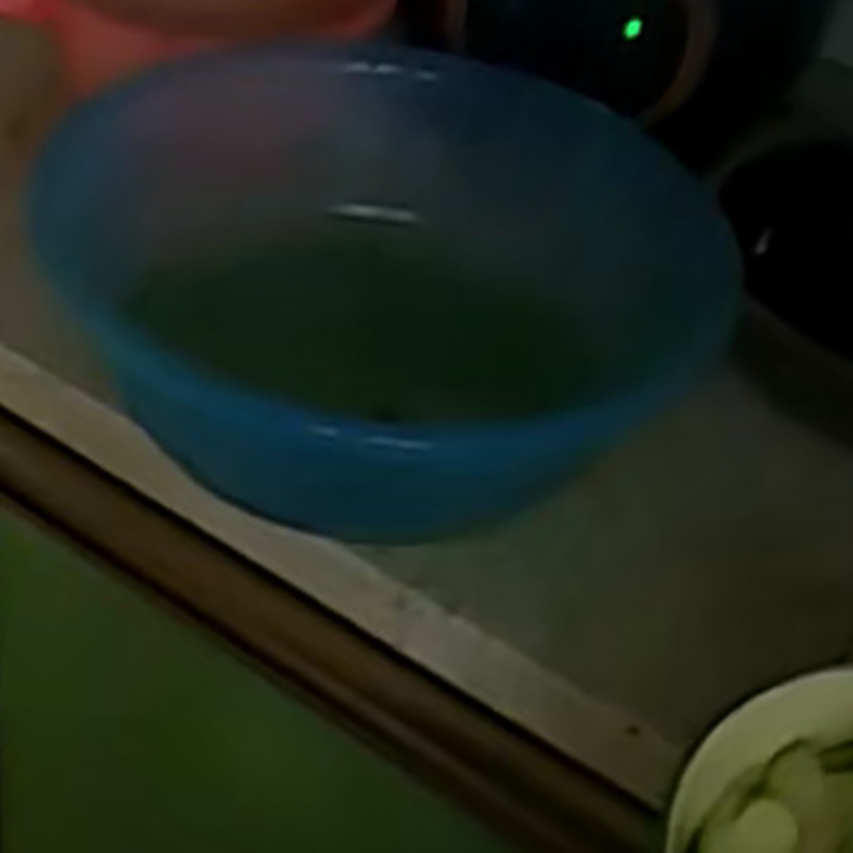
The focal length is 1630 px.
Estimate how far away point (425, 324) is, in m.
0.675
